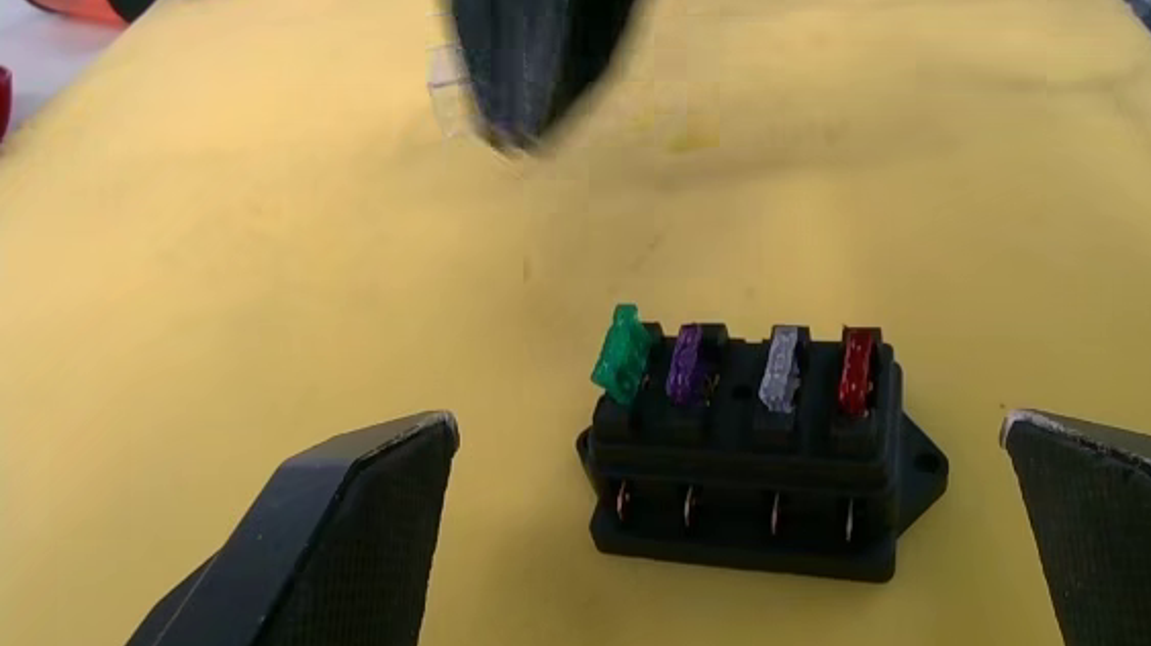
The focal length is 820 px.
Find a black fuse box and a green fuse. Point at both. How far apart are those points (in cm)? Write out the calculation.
Black fuse box: at (720, 479), depth ≈ 15.5 cm
Green fuse: at (620, 366), depth ≈ 16.0 cm
Difference across the image ≈ 2.9 cm
Depth difference = 16.0 - 15.5 = 0.5 cm
Distance = √(difference across the image² + depth difference²) = √(2.9² + 0.5²) = 2.9 cm
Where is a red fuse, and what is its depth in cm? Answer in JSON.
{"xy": [861, 344], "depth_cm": 15.4}
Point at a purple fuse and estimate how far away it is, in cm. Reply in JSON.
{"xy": [687, 375], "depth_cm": 15.7}
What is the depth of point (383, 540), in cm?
7.9
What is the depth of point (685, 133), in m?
0.292
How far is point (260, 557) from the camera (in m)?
0.065
